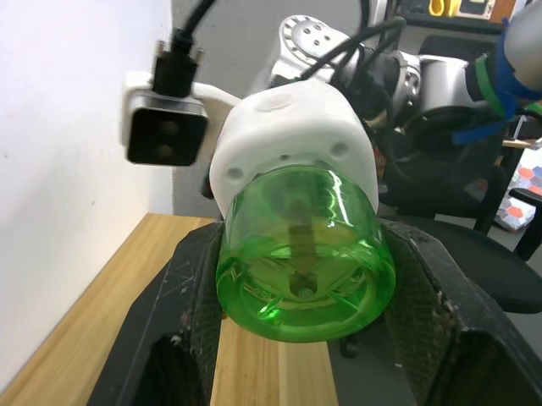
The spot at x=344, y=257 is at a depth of 7.1 cm.
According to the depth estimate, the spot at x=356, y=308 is 7.9 cm from the camera.
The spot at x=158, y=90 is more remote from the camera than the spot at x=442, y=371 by 10.4 cm.
